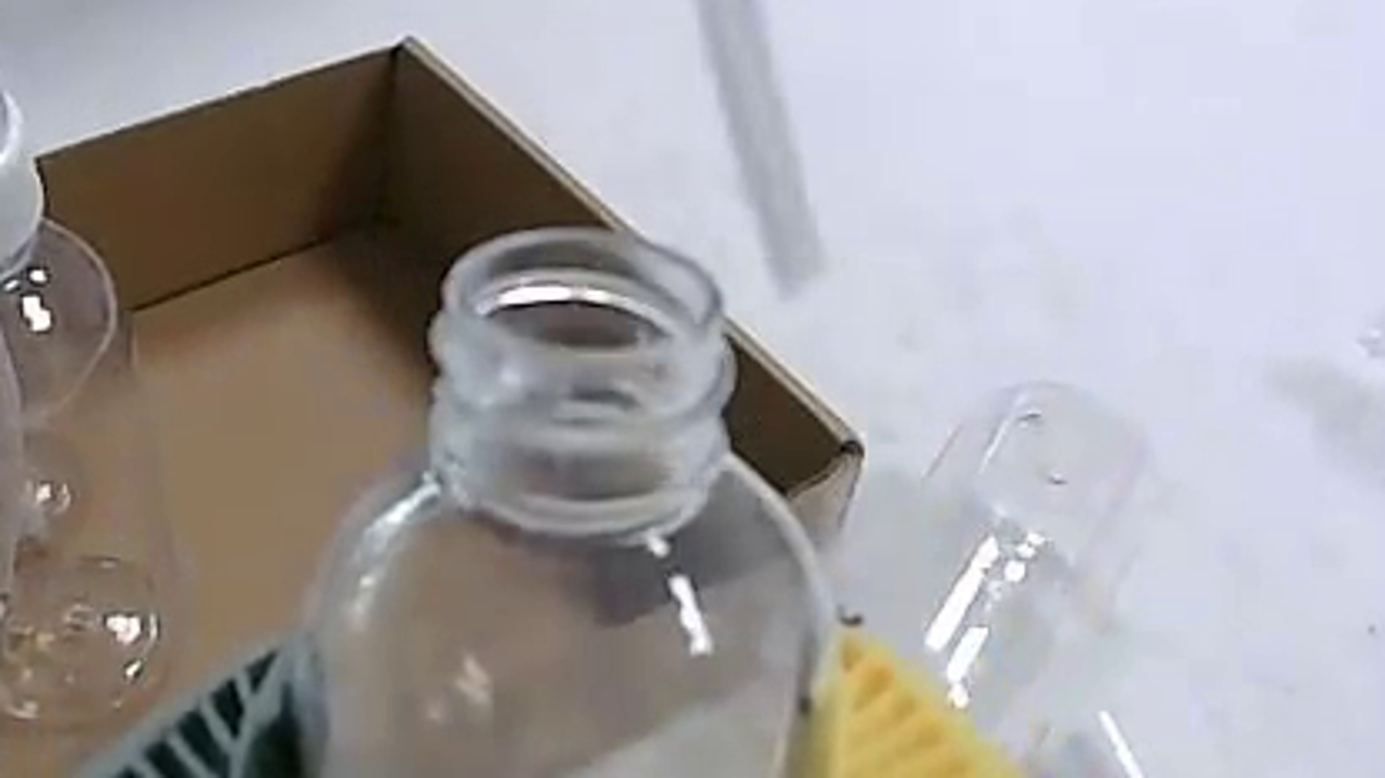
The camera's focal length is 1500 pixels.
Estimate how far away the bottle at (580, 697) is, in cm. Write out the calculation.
Real span ~ 3.8 cm
Endpoints: (298, 697), (799, 697)
Span in pixels = 799 - 298 = 501 px
Distance = focal length * real span / span in pixels = 1500 * 3.8 / 501 = 11.4 cm
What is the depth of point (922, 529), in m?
0.355
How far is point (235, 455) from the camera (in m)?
0.347
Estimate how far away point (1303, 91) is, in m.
0.495
